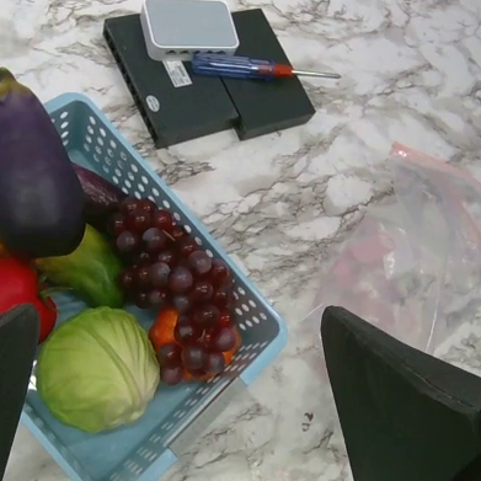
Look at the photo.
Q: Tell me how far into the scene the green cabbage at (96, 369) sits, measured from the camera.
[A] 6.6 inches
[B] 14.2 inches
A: B
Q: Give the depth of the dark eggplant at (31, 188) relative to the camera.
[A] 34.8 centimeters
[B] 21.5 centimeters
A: A
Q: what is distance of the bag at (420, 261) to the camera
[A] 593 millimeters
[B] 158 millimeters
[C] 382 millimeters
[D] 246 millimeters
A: A
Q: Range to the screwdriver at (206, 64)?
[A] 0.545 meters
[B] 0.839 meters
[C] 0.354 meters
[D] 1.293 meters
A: A
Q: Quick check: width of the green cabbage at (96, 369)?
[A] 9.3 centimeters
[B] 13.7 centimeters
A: A
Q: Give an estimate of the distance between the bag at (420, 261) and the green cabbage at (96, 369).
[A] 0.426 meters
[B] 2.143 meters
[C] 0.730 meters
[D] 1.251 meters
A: A
